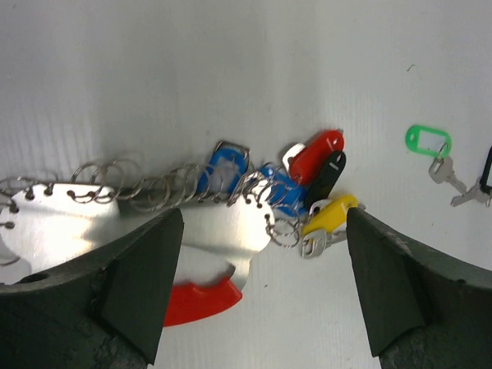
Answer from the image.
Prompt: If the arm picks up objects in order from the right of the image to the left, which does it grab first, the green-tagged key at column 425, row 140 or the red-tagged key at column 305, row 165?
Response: the green-tagged key

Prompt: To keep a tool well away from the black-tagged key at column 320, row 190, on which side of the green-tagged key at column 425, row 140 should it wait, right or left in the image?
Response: right

